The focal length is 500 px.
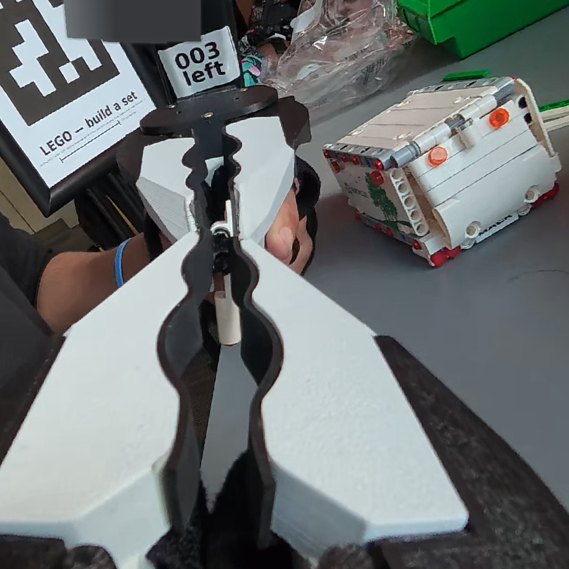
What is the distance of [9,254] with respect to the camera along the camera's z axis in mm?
383

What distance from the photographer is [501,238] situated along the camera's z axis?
0.267m

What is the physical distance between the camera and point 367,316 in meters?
0.266

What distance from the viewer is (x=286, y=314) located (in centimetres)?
10.2

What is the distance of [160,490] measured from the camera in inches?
2.64

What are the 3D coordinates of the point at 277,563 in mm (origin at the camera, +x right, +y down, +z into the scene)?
(-4, 98, 175)

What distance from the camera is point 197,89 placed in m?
0.277

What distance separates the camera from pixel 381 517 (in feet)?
0.216

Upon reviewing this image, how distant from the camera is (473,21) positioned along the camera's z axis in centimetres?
49.2

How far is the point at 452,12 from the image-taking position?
1.592ft
